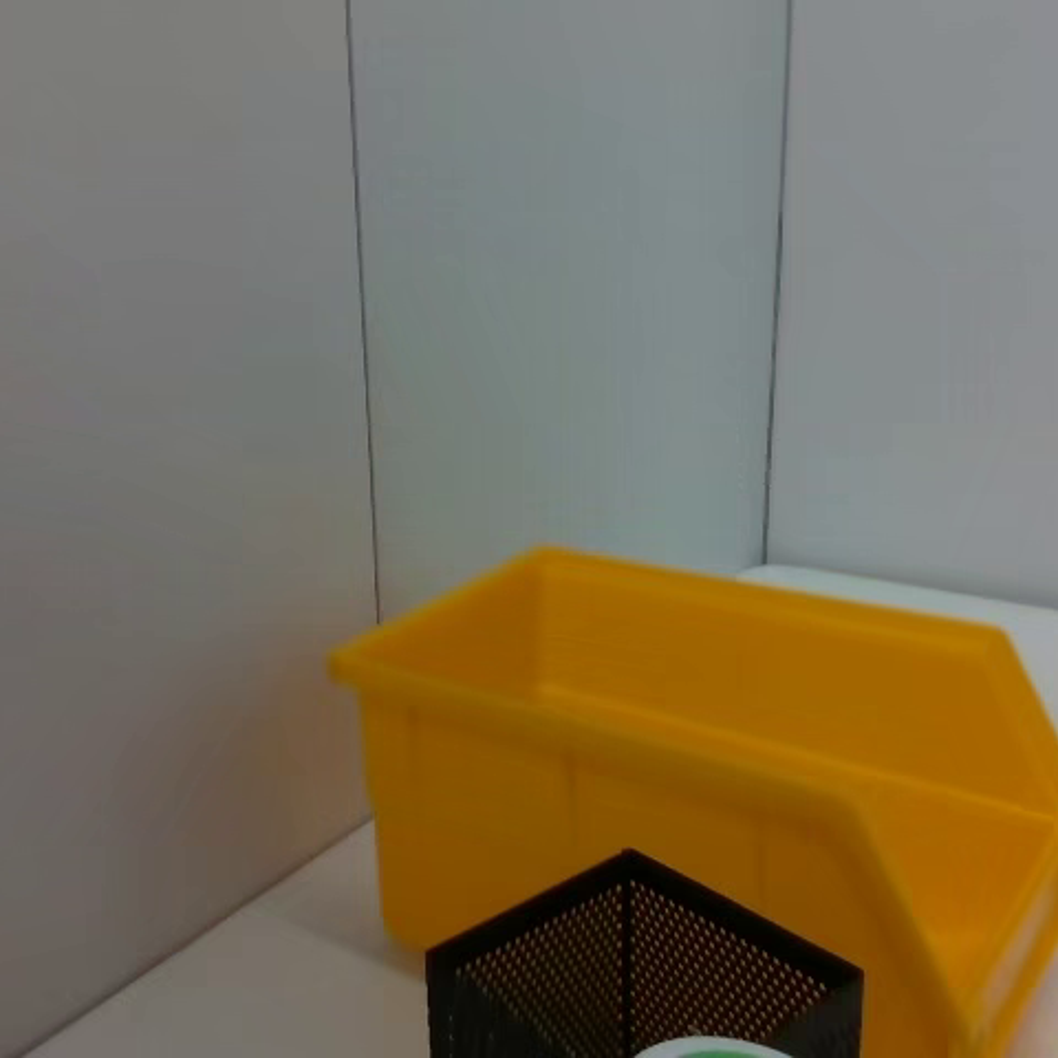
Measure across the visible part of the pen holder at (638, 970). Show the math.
Actual span ≈ 9.2 cm
Opposite edges: (428, 954), (832, 954)
Span in the image = 832 − 428 = 404 px
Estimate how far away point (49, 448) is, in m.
0.428
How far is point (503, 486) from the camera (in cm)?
64.1
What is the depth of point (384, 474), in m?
0.567
